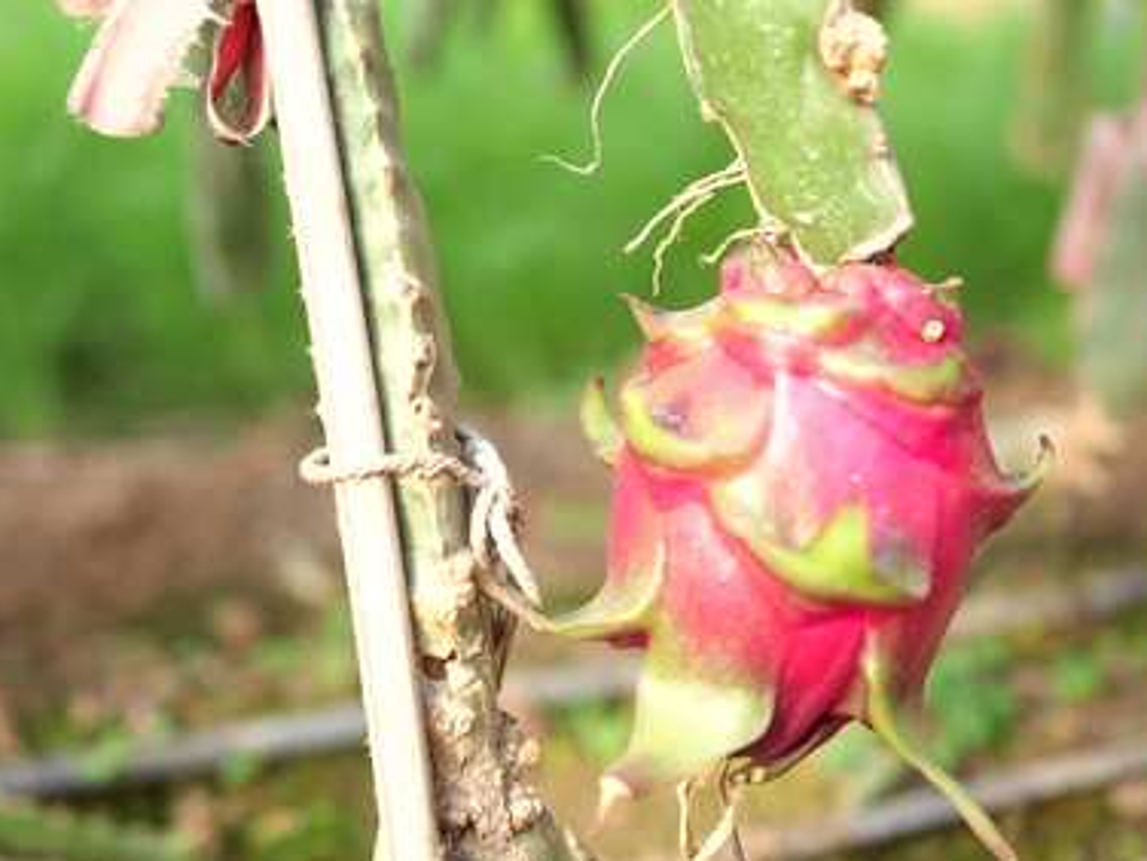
Input: How far should the jaws open to grab the dragon fruit?
Output: Approximately 7.8 cm
